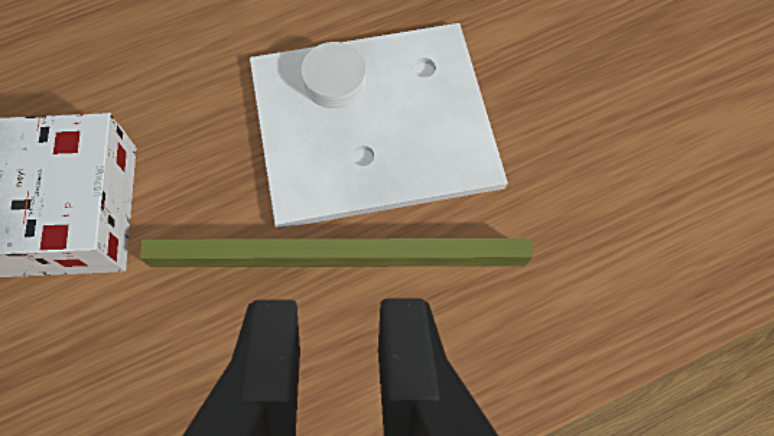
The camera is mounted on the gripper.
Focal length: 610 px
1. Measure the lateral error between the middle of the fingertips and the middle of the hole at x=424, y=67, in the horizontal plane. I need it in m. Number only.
0.214
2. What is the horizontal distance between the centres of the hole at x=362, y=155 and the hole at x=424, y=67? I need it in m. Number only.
0.077
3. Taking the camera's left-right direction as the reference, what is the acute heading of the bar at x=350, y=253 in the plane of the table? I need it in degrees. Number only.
1
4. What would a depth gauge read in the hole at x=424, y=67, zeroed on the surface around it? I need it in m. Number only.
0.006
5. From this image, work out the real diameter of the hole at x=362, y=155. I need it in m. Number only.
0.014
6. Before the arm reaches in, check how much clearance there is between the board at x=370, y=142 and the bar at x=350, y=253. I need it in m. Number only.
0.013
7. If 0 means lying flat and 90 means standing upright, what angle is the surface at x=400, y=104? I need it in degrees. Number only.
0
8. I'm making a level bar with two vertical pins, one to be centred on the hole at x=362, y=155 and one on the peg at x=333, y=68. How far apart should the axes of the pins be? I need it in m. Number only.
0.058
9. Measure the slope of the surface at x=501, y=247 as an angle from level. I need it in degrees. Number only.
0
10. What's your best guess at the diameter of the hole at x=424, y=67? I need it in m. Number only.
0.016
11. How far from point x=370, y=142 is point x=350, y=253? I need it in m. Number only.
0.079
